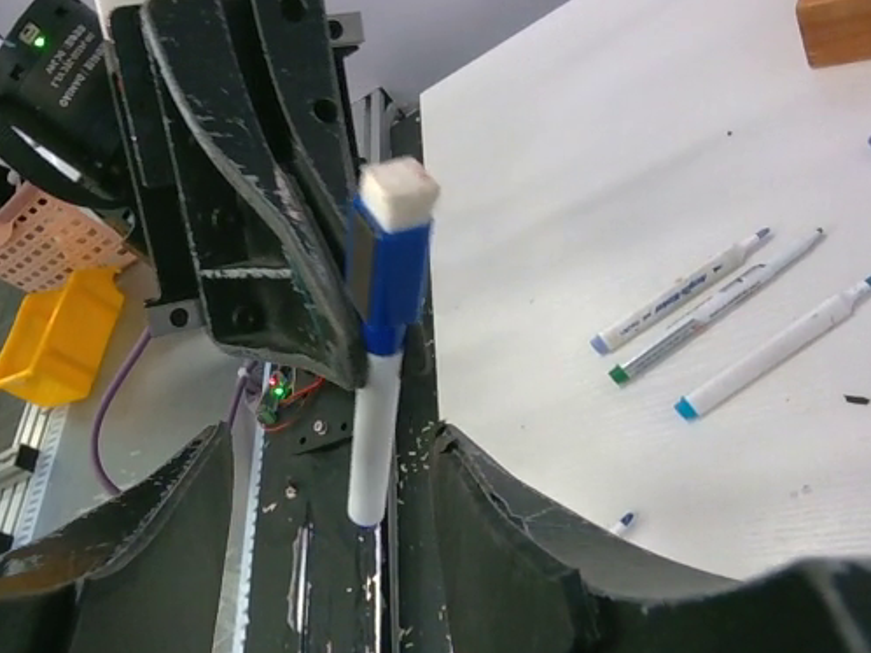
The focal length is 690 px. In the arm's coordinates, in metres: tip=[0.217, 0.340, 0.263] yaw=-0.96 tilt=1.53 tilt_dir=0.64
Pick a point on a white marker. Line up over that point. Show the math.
White marker: pixel (369, 442)
Spot straight below the gripper: (664, 651)
Error right in the picture ≈ 0.002 m
Error up in the picture ≈ 0.002 m
Picture right, in the arm's axes = (cos(yaw), sin(yaw)) = (cos(-0.96), sin(-0.96)) = (0.574, -0.819)
Picture up, in the arm's axes = (-sin(yaw), cos(yaw)) = (0.819, 0.574)
Move = error right × picture right + error up × picture up = 0.002 × (0.574, -0.819) + 0.002 × (0.819, 0.574) = (0.003, 0.000) m
New position = tip + move = (0.217, 0.340) + (0.003, 0.000) = (0.220, 0.340) m
Length of the move = √(0.003² + 0.000²) = 0.003 m
Lined up before the move (within 0.02 m)? 0.003 < 0.02, so yes
